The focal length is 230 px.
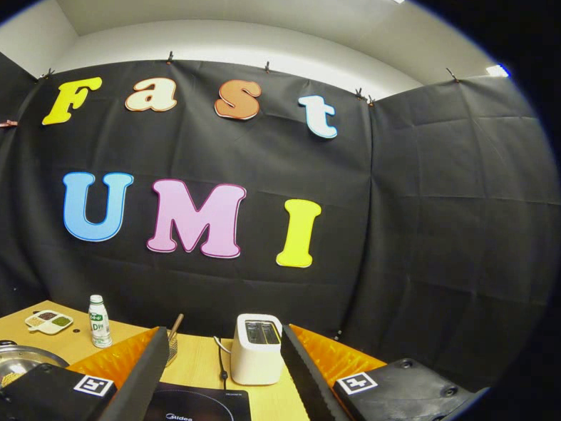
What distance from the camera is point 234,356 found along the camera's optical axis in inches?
18.51

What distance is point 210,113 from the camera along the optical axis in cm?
91.5

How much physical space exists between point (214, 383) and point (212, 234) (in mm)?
614

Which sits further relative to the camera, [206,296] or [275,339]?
[206,296]

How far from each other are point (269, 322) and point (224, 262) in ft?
1.207

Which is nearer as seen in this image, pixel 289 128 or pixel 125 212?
pixel 125 212

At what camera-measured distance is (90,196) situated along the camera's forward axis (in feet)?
2.227

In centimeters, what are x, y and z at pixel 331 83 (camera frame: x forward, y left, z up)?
(119.6, -36.5, 88.1)

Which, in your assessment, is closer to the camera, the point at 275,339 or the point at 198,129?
the point at 275,339

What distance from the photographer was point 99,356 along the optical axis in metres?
0.066

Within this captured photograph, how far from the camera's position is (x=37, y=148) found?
546mm

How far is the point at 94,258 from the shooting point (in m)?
0.683

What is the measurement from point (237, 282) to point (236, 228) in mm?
251

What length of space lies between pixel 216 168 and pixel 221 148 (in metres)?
0.101

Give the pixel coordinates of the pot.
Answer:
(16,361)

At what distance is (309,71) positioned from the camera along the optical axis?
1168 mm

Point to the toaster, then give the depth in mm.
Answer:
[258,347], 429 mm

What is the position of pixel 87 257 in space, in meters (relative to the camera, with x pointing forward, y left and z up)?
(0.666, 0.772, -0.207)

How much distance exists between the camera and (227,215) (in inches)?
34.88
